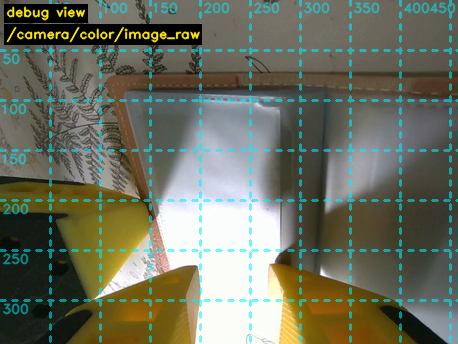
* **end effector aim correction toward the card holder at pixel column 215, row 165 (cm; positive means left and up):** (1, 4)
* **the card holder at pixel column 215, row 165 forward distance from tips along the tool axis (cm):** 1
